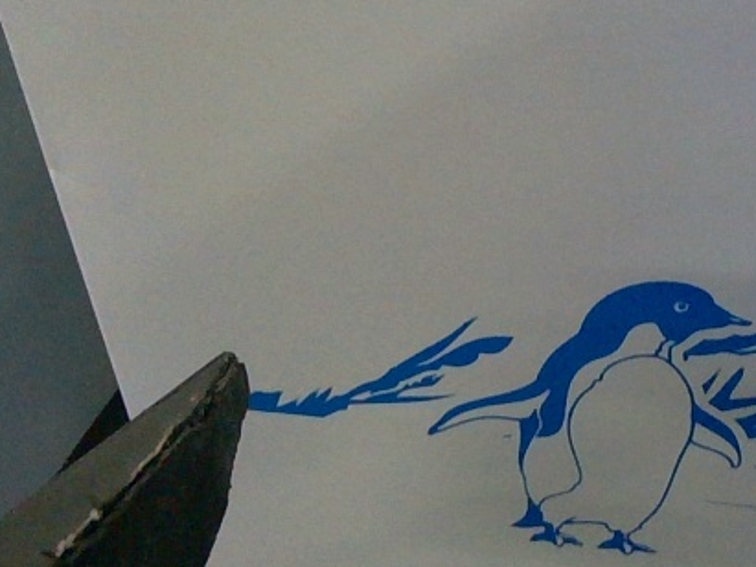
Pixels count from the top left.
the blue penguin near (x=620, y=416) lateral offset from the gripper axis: 4.1 cm to the right
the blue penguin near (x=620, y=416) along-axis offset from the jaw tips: 10.2 cm
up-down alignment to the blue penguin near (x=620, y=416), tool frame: 10.5 cm down
